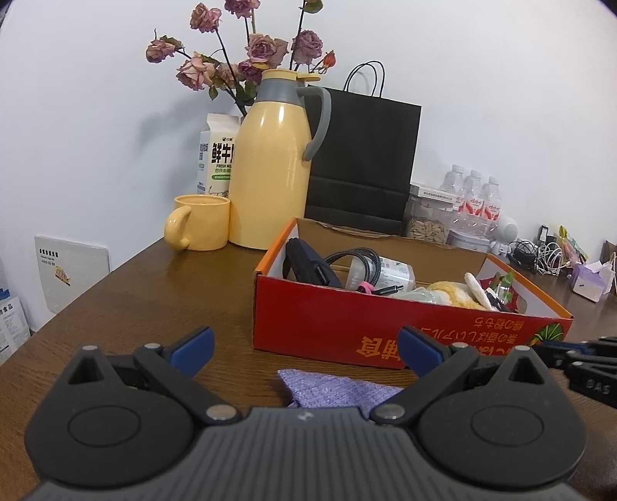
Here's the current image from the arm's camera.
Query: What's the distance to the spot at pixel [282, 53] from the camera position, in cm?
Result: 43.6 cm.
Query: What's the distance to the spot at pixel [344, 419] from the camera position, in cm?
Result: 5.7 cm.
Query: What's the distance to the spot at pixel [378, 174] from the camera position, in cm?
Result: 58.7 cm.
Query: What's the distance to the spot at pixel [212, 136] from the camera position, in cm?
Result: 49.1 cm.
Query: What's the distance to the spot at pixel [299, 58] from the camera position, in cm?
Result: 45.4 cm.
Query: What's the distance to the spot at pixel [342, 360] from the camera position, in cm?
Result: 23.1 cm.
